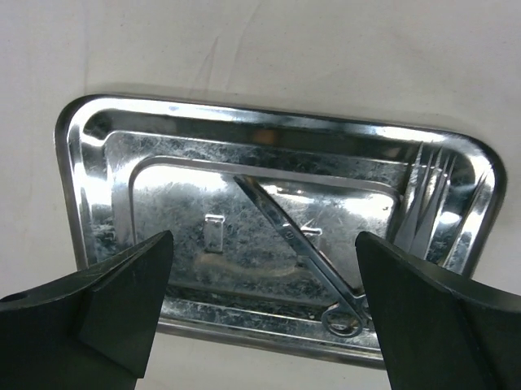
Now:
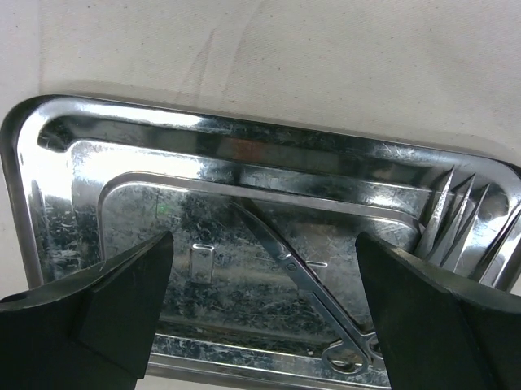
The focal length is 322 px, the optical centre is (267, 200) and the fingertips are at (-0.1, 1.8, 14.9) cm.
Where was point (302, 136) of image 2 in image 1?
[293, 120]
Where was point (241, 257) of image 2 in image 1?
[247, 228]
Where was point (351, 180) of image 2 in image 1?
[337, 157]
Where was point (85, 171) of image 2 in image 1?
[119, 157]
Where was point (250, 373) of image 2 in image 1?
[259, 335]
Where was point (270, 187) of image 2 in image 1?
[269, 165]
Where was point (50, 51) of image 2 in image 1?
[92, 61]
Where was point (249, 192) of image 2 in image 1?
[252, 170]
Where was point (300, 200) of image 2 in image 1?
[295, 175]
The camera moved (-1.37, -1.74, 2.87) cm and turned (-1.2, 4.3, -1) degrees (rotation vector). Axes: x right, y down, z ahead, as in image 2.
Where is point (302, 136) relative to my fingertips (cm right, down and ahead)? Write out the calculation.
Same point in image 1: (293, 120)
Lens distortion: small
Corrected for the turn = (293, 120) rotated by (1.2, -4.3, 1) degrees = (270, 113)
Disparity in x = 270 - 302 = -32 px
Pixels from centre = 270 - 267 = 3 px
Depth = (focal length · move right - pixels from centre · move ahead) / disparity = (322 · (-1.37) - 3 · 2.87) / (-32) = (-441.14 - 8.61) / (-32) = -449.75 / (-32) = 14.1 cm
Right of the camera = (x - centre x) · depth / focal length = (302 - 267) · 14.1 / 322 = 1.5 cm
Down from the camera = (y - centre y) · depth / focal length = (136 - 200) · 14.1 / 322 = -2.8 cm
From the fingertips = (right, down, depth) - fingertips = (1.5, -2.8, 14.1) - (-0.1, 1.8, 14.9) = (1.6, -4.6, -0.8) cm
Would the fingertips close on that exact spot? no
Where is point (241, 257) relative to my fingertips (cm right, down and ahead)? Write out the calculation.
Same point in image 1: (247, 228)
Lens distortion: small
Corrected for the turn = (247, 228) rotated by (1.2, -4.3, 1) degrees = (222, 221)
Disparity in y = 221 - 257 = -36 px
Pixels from centre = 221 - 200 = 21 px
Depth = (focal length · move down - pixels from centre · move ahead) / disparity = (322 · (-1.74) - 21 · 2.87) / (-36) = (-560.28 - 60.27) / (-36) = -620.55 / (-36) = 17.2 cm
Right of the camera = (x - centre x) · depth / focal length = (241 - 267) · 17.2 / 322 = -1.4 cm
Down from the camera = (y - centre y) · depth / focal length = (257 - 200) · 17.2 / 322 = 3.0 cm
From the fingertips = (right, down, depth) - fingertips = (-1.4, 3.0, 17.2) - (-0.1, 1.8, 14.9) = (-1.3, 1.2, 2.3) cm
Would the fingertips close on that exact spot? no
